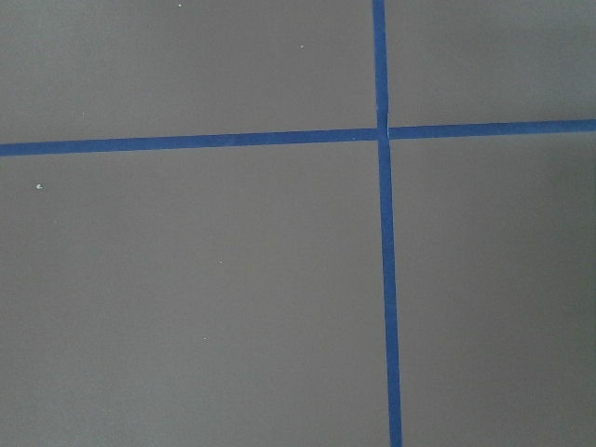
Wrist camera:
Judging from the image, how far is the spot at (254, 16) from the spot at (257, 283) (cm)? 22 centimetres.
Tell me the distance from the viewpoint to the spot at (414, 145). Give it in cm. 35 centimetres.
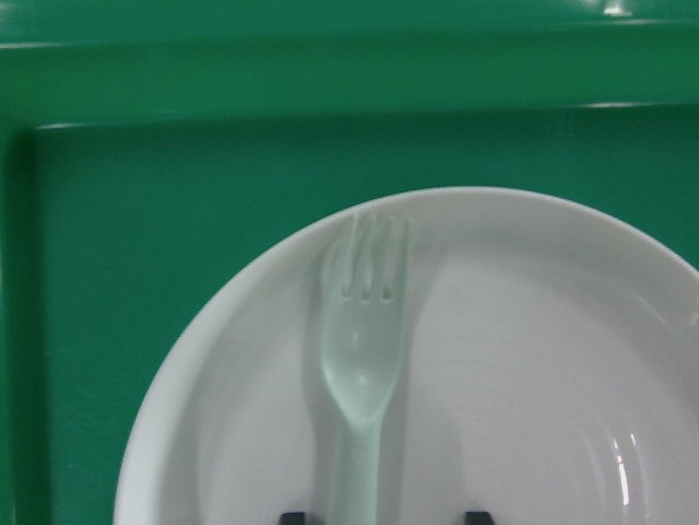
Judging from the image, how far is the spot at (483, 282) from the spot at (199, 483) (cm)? 10 centimetres.
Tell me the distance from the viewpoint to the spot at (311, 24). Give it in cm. 13 centimetres.
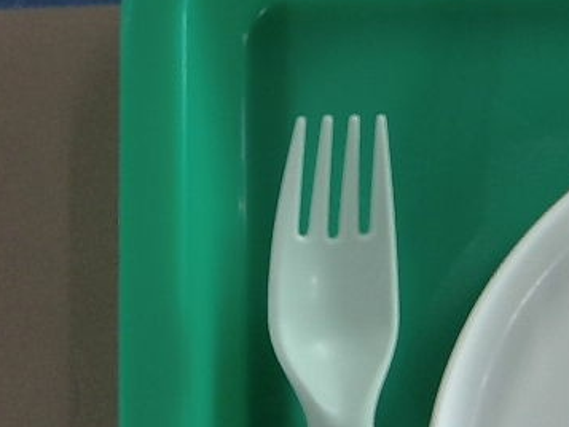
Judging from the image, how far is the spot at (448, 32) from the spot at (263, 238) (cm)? 7 centimetres.
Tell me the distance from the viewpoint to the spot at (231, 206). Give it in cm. 18 centimetres.
